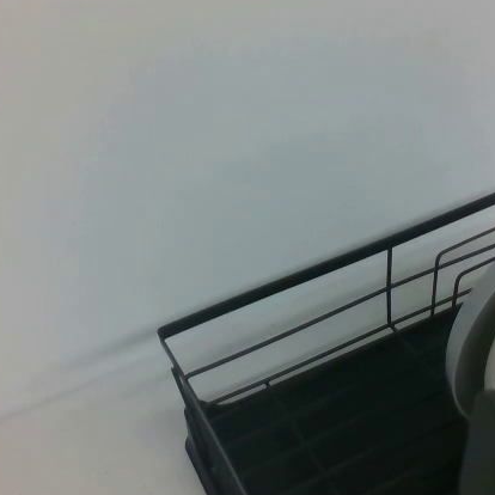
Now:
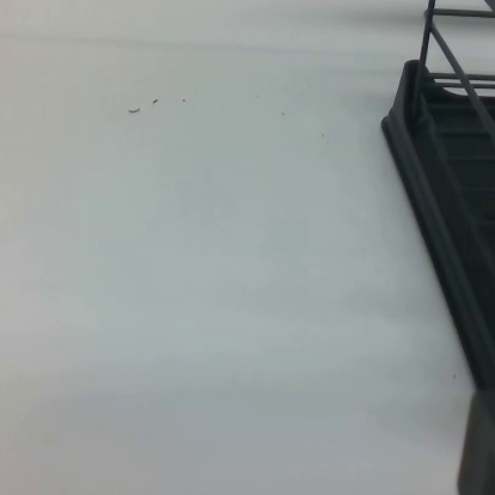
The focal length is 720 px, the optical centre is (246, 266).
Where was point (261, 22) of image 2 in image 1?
[53, 379]
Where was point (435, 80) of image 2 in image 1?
[209, 401]
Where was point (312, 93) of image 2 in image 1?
[120, 435]
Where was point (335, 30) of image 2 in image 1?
[116, 357]
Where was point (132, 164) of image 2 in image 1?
out of view
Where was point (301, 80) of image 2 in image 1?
[106, 421]
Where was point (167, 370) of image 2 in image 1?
out of view
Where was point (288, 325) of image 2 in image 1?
out of view
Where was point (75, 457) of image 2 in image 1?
out of view
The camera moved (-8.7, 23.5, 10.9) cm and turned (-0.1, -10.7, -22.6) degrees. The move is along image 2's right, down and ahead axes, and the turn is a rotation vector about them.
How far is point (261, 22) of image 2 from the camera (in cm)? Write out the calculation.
Match in image 1: (53, 379)
Lens distortion: small
Corrected for the turn = (53, 379) rotated by (0.1, 10.7, 22.6) degrees = (162, 319)
Parallax in y = 319 - 22 = 297 px
Pixels from centre = 319 - 266 = 53 px
Depth = (focal length * move down - pixels from centre * move ahead) / parallax = (720 * 23.5 - 53 * 10.9) / 297 = (16920 - 577.7) / 297 = 16342.3 / 297 = 55.0 cm
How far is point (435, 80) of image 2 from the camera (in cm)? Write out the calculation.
Match in image 1: (209, 401)
Lens distortion: small
Corrected for the turn = (209, 401) rotated by (0.1, 10.7, 22.6) degrees = (291, 402)
Parallax in y = 402 - 80 = 322 px
Pixels from centre = 402 - 266 = 136 px
Depth = (focal length * move down - pixels from centre * move ahead) / parallax = (720 * 23.5 - 136 * 10.9) / 322 = (16920 - 1482.4) / 322 = 15437.6 / 322 = 47.9 cm
